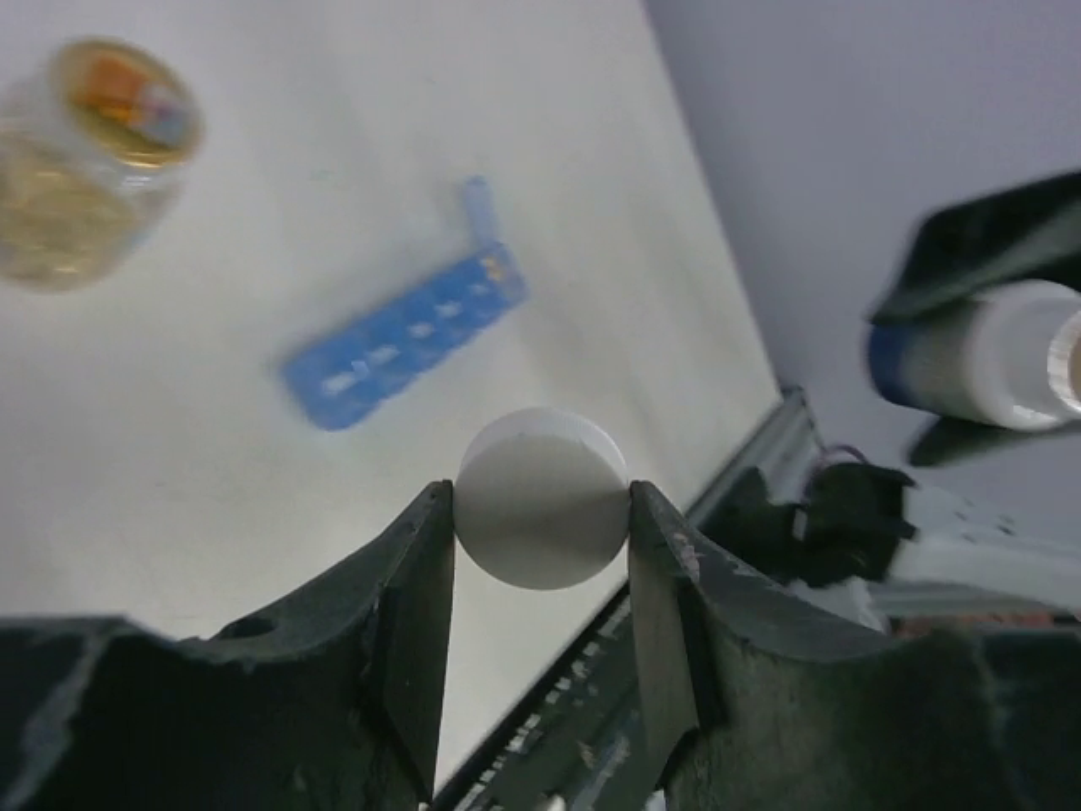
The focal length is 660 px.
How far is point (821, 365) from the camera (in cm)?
79.7
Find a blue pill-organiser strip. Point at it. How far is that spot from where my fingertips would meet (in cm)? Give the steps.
Where the fingertips would meet: pixel (540, 489), depth ≈ 14.9 cm
Blue pill-organiser strip: pixel (362, 364), depth ≈ 31.3 cm
Ahead = object depth - fingertip depth = 31.3 - 14.9 = 16.4 cm
Right of the fingertips ≈ -8.7 cm
Down from the fingertips ≈ -3.8 cm
Total distance = √(ahead² + right² + down²) = √(16.4² + (-8.7)² + (-3.8)²) = 18.9 cm
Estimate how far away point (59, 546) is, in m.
0.228
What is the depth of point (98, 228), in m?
0.208
